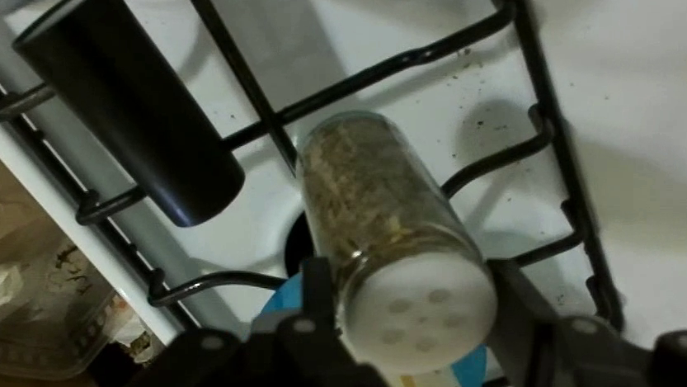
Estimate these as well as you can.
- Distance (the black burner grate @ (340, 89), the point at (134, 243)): 6 inches
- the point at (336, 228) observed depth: 7 inches
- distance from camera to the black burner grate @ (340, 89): 10 inches
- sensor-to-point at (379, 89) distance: 12 inches
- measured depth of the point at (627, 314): 14 inches
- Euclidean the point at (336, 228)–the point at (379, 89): 6 inches
